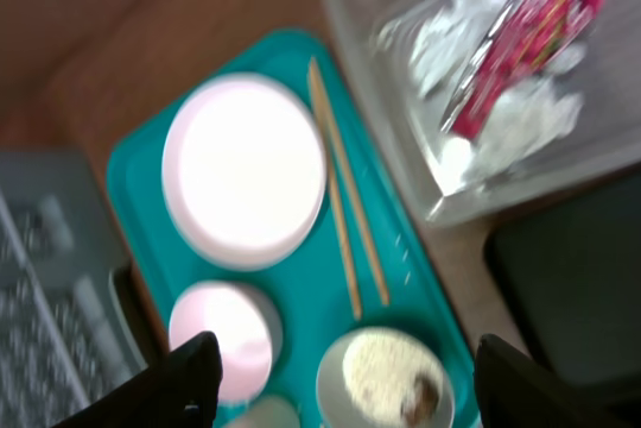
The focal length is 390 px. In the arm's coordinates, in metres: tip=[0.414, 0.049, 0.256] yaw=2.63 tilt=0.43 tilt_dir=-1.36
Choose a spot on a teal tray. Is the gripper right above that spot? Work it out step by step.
Teal tray: pixel (303, 283)
Going straight down, the gripper lands at: (434, 221)
Error right in the picture ≈ -0.127 m
Error up in the picture ≈ -0.068 m
Picture right, in the arm's axes = (cos(yaw), sin(yaw)) = (cos(2.63), sin(2.63)) = (-0.872, 0.490)
Picture up, in the arm's axes = (-sin(yaw), cos(yaw)) = (-0.490, -0.872)
Move = error right × picture right + error up × picture up = -0.127 × (-0.872, 0.490) + (-0.068) × (-0.490, -0.872) = (0.144, -0.003) m
New position = tip + move = (0.414, 0.049) + (0.144, -0.003) = (0.558, 0.046) m
Length of the move = √(0.144² + (-0.003)²) = 0.144 m
Lined up (within 0.02 m)? 0.144 ≥ 0.02, so no
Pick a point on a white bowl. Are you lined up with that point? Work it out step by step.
White bowl: pixel (245, 153)
Going straight down, the gripper lands at: (434, 221)
Error right in the picture ≈ -0.187 m
Error up in the picture ≈ 0.061 m
Picture right, in the arm's axes = (cos(yaw), sin(yaw)) = (cos(2.63), sin(2.63)) = (-0.872, 0.490)
Picture up, in the arm's axes = (-sin(yaw), cos(yaw)) = (-0.490, -0.872)
Move = error right × picture right + error up × picture up = -0.187 × (-0.872, 0.490) + 0.061 × (-0.490, -0.872) = (0.133, -0.145) m
New position = tip + move = (0.414, 0.049) + (0.133, -0.145) = (0.547, -0.096) m
Length of the move = √(0.133² + (-0.145)²) = 0.197 m
Lined up (within 0.02 m)? 0.197 ≥ 0.02, so no
